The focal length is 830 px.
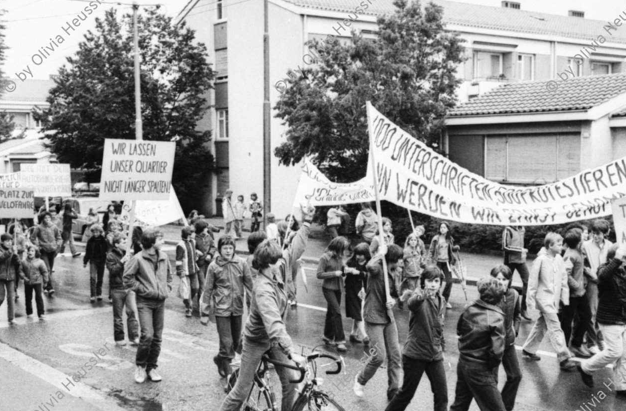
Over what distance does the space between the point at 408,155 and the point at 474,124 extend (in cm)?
1741

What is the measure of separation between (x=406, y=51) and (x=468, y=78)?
11400mm

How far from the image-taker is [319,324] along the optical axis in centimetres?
1266

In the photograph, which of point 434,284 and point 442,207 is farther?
point 442,207

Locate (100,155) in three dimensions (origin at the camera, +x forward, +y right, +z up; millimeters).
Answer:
(35629, -9104, 2122)

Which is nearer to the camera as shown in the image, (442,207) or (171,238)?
(442,207)

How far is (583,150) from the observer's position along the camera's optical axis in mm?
23383

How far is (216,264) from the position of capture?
8.87 meters

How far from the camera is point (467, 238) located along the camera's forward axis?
22566mm

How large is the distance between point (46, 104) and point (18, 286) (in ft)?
179

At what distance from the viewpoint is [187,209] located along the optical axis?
37.9 meters

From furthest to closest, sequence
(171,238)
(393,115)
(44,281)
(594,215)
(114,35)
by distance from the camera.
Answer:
(114,35), (171,238), (393,115), (44,281), (594,215)

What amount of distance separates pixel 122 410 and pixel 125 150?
16.1 ft

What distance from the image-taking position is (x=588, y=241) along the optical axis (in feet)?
36.0

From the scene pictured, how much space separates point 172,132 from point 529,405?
29.2 m

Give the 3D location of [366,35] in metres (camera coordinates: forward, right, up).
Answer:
(32.51, 2.12, 6.66)

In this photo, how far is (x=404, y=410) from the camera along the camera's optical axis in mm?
7666

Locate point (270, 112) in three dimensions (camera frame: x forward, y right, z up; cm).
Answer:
(2303, -119, 259)

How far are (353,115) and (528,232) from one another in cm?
607

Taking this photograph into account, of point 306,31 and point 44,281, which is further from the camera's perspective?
point 306,31

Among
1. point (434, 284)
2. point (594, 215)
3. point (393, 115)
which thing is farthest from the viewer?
point (393, 115)

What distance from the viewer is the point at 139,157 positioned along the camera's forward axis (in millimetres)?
12300

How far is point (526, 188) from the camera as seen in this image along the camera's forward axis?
9.87m
